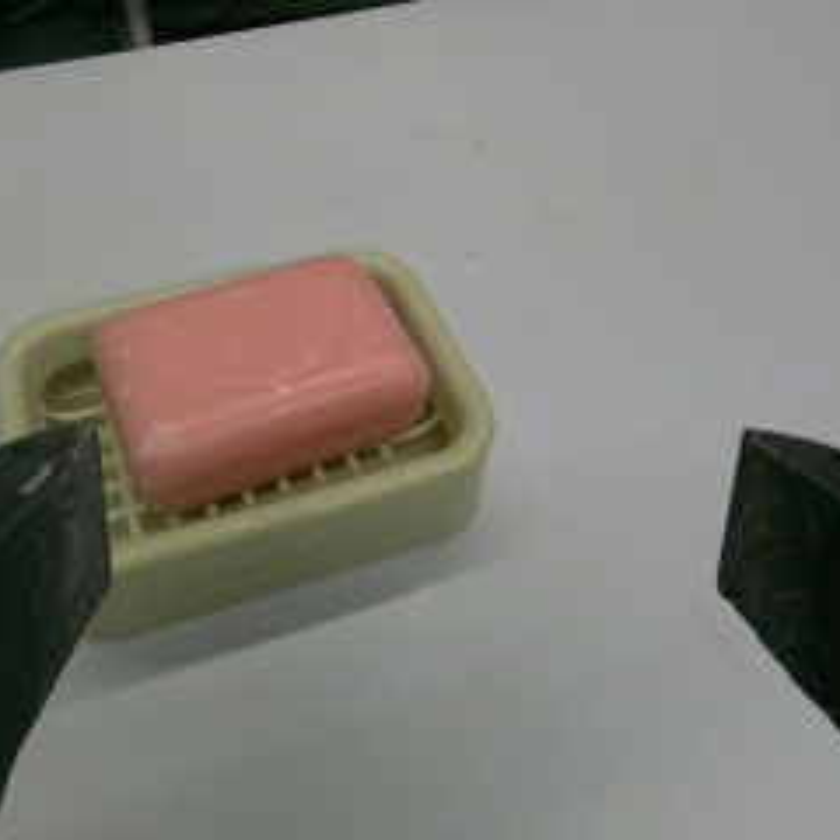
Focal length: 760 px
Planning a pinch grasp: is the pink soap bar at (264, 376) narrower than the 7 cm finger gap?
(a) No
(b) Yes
(b) Yes
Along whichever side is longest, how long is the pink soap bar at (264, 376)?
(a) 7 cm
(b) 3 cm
(a) 7 cm
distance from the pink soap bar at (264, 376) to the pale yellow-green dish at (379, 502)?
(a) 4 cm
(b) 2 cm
(a) 4 cm
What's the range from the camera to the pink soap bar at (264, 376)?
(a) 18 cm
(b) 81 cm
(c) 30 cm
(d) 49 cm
(a) 18 cm
